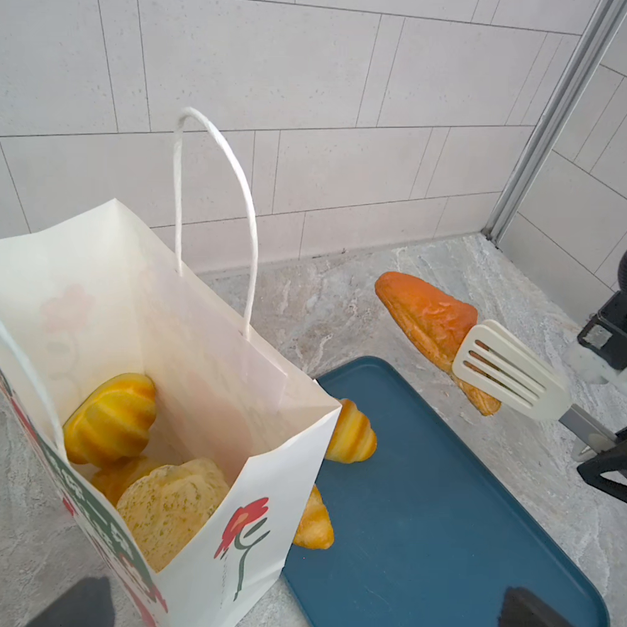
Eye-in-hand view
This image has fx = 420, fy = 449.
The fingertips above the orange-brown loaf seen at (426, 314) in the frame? No
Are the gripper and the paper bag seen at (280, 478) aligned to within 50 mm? No
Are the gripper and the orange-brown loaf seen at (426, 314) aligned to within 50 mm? No
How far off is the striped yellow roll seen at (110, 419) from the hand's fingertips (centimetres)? 32.4 cm
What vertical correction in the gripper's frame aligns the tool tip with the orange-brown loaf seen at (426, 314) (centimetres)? 4.5 cm down
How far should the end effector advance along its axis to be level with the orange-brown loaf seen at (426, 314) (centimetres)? 27.6 cm
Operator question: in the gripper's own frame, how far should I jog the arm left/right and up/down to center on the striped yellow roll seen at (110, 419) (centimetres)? 16.9 cm to the left; 12.4 cm down
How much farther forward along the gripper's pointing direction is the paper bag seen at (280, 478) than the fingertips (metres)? 0.107 m
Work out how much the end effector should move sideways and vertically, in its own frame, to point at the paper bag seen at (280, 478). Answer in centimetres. 1.2 cm to the left; 6.3 cm down
